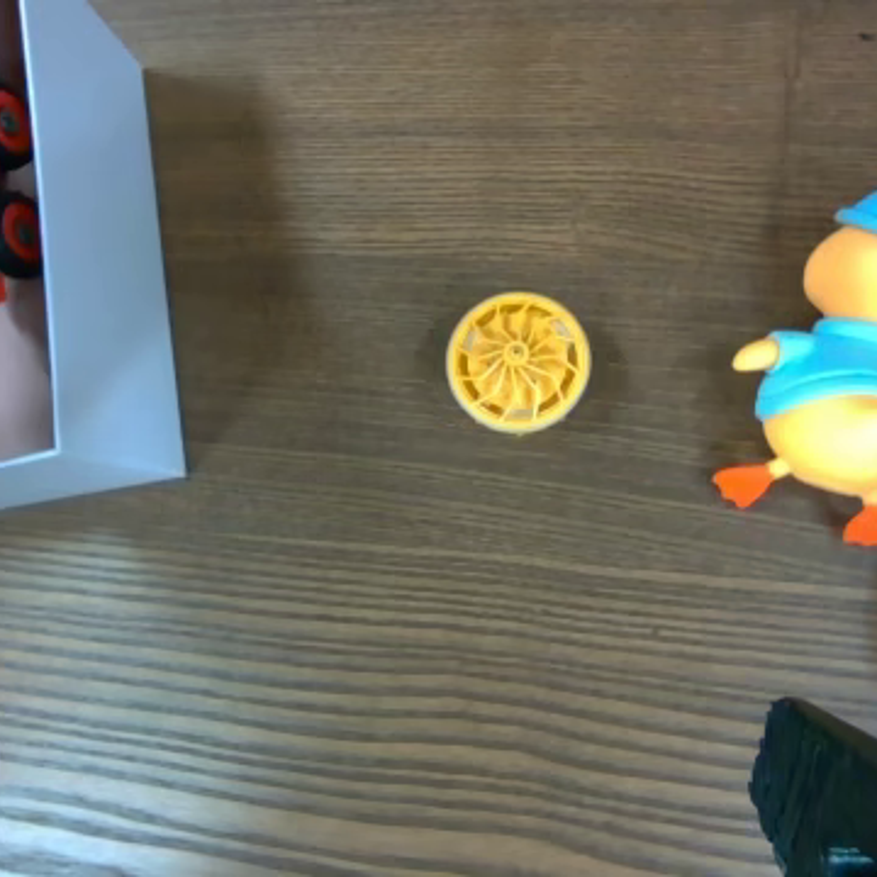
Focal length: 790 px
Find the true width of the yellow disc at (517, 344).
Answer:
0.051 m
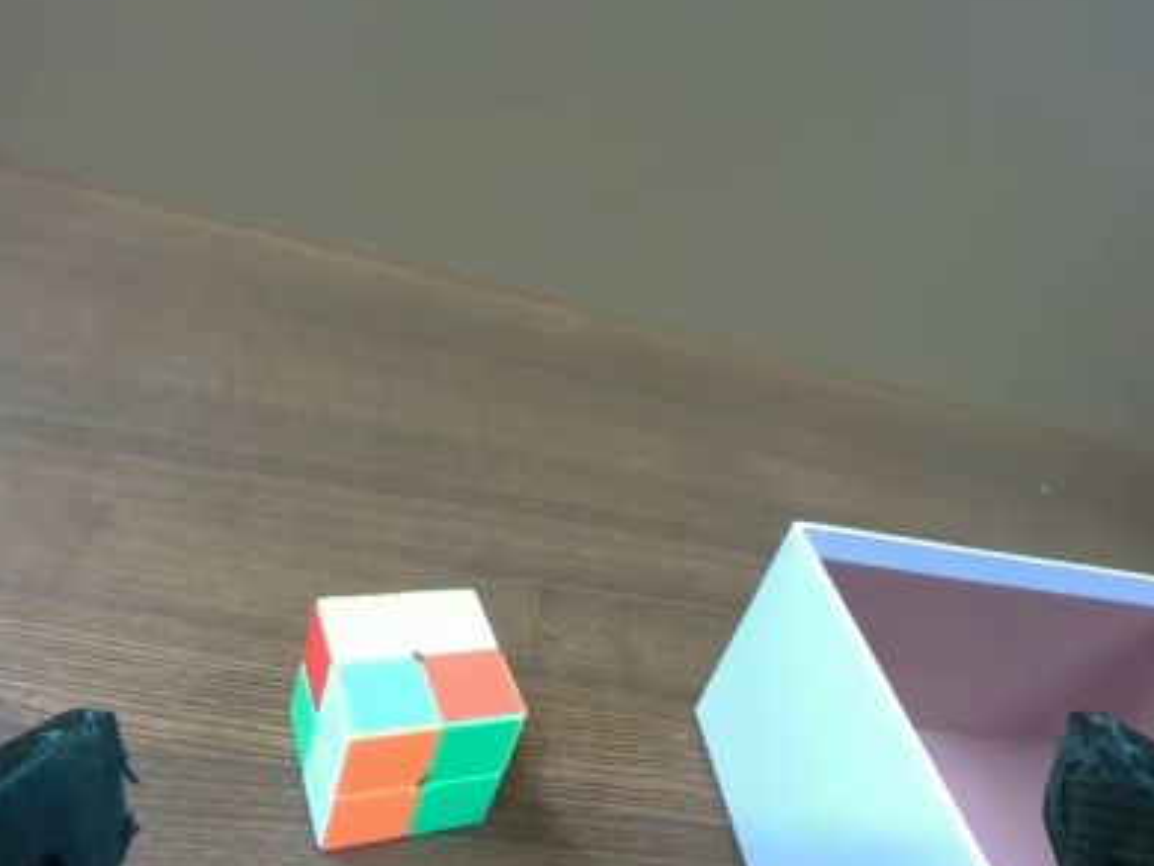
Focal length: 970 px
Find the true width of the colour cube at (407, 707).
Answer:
0.066 m
